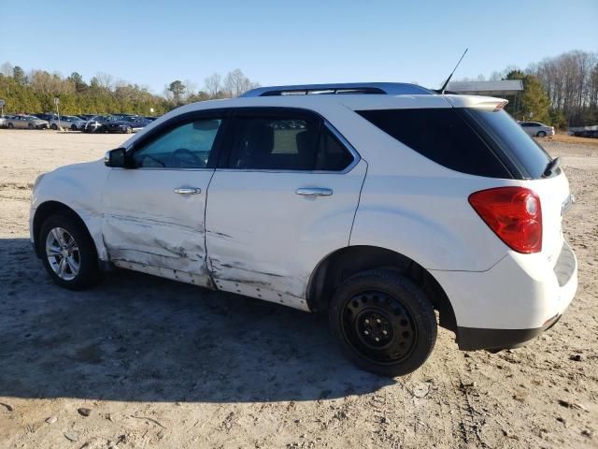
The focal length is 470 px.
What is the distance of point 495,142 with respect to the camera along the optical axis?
2809 mm

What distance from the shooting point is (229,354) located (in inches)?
136

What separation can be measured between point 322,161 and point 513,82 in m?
44.1

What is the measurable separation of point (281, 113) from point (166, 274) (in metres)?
1.66

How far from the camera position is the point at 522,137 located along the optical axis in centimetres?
317

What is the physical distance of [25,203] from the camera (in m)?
9.01

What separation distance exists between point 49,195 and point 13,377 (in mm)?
2001

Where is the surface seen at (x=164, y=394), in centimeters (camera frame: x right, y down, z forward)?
(-84, 106, 296)

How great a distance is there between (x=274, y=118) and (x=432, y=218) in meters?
1.45

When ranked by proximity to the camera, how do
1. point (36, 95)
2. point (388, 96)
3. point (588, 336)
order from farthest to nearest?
point (36, 95) → point (588, 336) → point (388, 96)

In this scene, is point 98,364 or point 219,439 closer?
point 219,439

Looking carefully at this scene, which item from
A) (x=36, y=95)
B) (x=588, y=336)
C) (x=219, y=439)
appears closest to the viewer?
(x=219, y=439)

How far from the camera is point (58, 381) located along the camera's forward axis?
3.07 meters

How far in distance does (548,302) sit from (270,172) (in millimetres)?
1961

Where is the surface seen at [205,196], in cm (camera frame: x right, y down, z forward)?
(-72, -21, 362)

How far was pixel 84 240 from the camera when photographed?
444 cm

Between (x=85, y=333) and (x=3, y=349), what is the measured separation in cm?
55

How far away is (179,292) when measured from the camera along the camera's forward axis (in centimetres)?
465

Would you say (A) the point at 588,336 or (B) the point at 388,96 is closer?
(B) the point at 388,96

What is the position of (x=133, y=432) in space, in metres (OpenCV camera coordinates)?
(-0.91, 1.15, 2.61)

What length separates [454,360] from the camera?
341 centimetres

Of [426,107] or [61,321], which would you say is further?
[61,321]

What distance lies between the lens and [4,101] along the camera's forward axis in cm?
6419
